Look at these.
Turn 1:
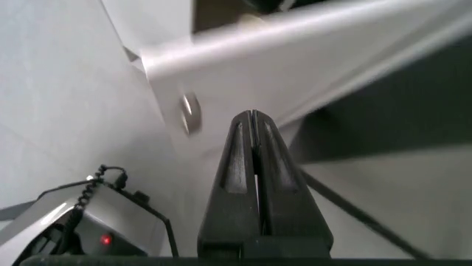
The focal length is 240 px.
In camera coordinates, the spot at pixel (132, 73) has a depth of 88.3 cm.
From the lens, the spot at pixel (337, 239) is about 95.8 cm away.
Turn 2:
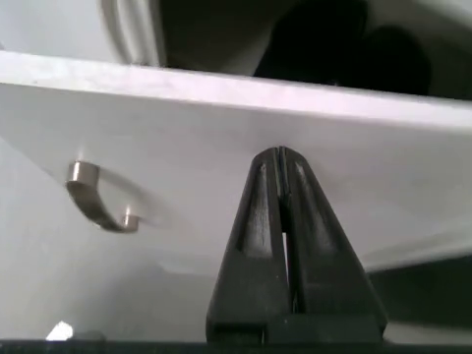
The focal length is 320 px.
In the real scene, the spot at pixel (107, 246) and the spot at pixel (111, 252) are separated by 1.9 cm, point to point.
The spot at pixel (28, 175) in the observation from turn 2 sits 89.4 cm from the camera.
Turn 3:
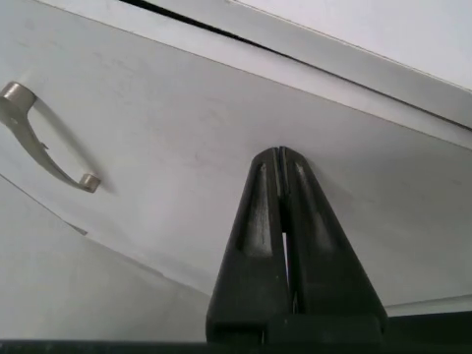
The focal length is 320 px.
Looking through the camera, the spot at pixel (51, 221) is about 84.5 cm away.
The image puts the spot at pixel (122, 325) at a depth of 78.2 cm.
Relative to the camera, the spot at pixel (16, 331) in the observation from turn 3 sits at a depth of 78.6 cm.
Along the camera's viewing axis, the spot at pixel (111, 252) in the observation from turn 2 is 85.6 cm out.
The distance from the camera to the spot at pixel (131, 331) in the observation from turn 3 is 78.3 cm.
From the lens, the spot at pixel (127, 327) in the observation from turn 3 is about 78.2 cm away.
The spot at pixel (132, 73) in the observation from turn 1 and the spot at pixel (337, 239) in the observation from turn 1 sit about 101.7 cm from each other.
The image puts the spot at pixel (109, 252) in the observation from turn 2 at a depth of 85.6 cm.
